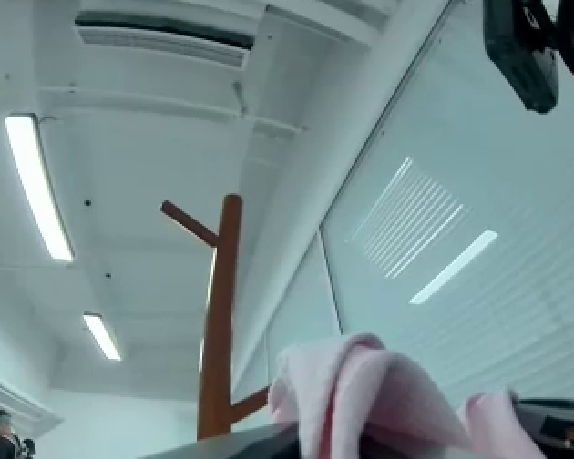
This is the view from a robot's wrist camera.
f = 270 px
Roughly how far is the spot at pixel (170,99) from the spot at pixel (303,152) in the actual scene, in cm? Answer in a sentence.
The estimated distance from the spot at pixel (303,152) to the spot at pixel (170,99) is 83.3 centimetres.
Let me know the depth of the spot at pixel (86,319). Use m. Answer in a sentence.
From the lens, the spot at pixel (86,319) is about 2.360 metres away.
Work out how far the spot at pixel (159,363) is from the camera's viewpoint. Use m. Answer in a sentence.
Seen from the camera, the spot at pixel (159,363) lies at a depth of 3.748 metres.
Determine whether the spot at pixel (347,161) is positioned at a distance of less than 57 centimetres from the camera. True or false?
False.
